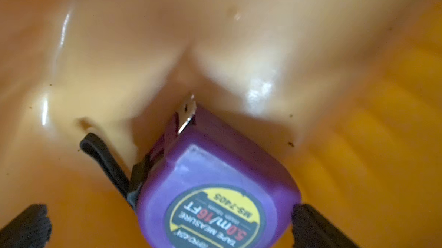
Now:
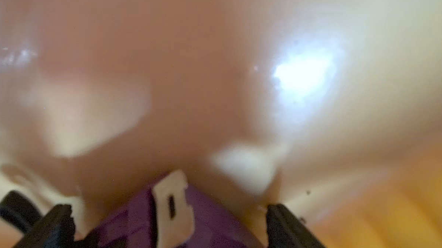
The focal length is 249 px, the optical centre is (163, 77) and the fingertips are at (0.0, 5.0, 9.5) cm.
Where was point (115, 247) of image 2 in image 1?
[157, 156]
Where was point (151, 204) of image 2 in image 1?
[176, 117]
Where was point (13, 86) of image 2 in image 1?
[78, 46]
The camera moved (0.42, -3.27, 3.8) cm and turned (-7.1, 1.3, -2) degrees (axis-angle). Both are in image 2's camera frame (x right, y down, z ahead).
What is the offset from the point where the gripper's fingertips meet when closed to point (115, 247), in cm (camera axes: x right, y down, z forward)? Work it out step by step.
Same point in image 1: (157, 156)
Lens distortion: small
Without the rotation = (157, 156) rotated by (7.1, -1.3, 2) degrees = (149, 123)
Parallax in y = 123 - 247 = -124 px
Pixels from centre = 123 - 77 = 46 px
Depth = (focal length * move down - pixels from centre * move ahead) / parallax = (249 * (-3.27) - 46 * 3.8) / (-124) = (-814.23 - 174.8) / (-124) = -989.03 / (-124) = 8.0 cm
Right of the camera: about -1.6 cm
Down from the camera: about 5.1 cm
Offset = (right, down, depth) - fingertips = (-1.6, 5.1, 8.0) - (0.0, 5.0, 9.5) = (-1.6, 0.1, -1.5) cm
Between the fingers? yes
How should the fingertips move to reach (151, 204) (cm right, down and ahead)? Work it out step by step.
Same point in image 1: (176, 117)
Lens distortion: small
Without the rotation = (176, 117) rotated by (7.1, -1.3, 2) degrees = (169, 86)
Parallax in y = 86 - 204 = -118 px
Pixels from centre = 86 - 77 = 9 px
Depth = (focal length * move down - pixels from centre * move ahead) / parallax = (249 * (-3.27) - 9 * 3.8) / (-118) = (-814.23 - 34.2) / (-118) = -848.43 / (-118) = 7.2 cm
Right of the camera: about -0.3 cm
Down from the camera: about 3.5 cm
Offset = (right, down, depth) - fingertips = (-0.3, 3.5, 7.2) - (0.0, 5.0, 9.5) = (-0.3, -1.5, -2.3) cm
Between the fingers? no
